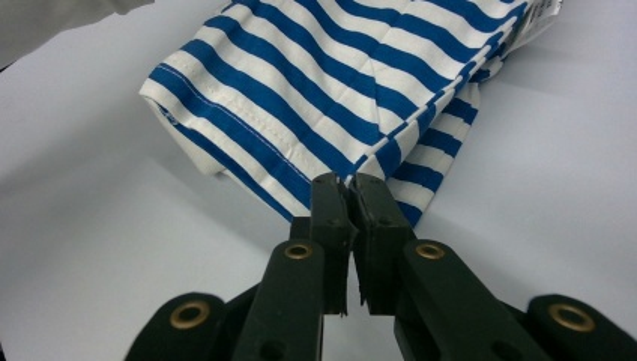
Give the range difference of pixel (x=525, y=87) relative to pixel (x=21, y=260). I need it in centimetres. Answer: -4.5 centimeters
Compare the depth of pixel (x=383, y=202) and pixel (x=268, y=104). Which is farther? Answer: pixel (x=268, y=104)
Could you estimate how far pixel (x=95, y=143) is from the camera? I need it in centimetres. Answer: 23.0 centimeters
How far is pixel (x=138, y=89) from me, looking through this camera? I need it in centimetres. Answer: 25.1 centimeters
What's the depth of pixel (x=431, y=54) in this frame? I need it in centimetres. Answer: 16.5 centimeters
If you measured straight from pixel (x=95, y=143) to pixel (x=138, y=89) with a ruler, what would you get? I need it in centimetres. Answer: 5.3 centimeters
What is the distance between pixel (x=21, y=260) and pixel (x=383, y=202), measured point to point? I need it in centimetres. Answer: 22.0 centimeters
